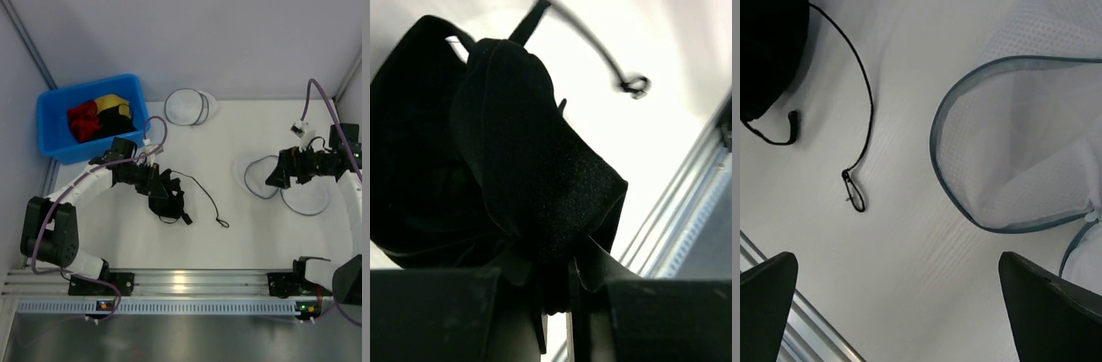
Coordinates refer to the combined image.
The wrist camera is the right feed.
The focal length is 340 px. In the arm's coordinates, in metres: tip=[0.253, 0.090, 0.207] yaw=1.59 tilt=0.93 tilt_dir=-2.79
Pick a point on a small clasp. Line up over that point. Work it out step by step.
Small clasp: at (855, 189)
Where the gripper would land: (981, 232)
Offset right in the picture ≈ -0.141 m
Offset up in the picture ≈ 0.044 m
Picture right, in the arm's axes = (cos(yaw), sin(yaw)) = (cos(1.59), sin(1.59)) = (-0.019, 1.000)
Picture up, in the arm's axes = (-sin(yaw), cos(yaw)) = (-1.000, -0.019)
Move = offset right * picture right + offset up * picture up = -0.141 * (-0.019, 1.000) + 0.044 * (-1.000, -0.019) = (-0.041, -0.142) m
Target = tip + move = (0.253, 0.090) + (-0.041, -0.142) = (0.212, -0.052) m
Length of the move = sqrt((-0.041)^2 + (-0.142)^2) = 0.148 m
Lined up before the move (within 0.02 m)? 0.148 >= 0.02, so no
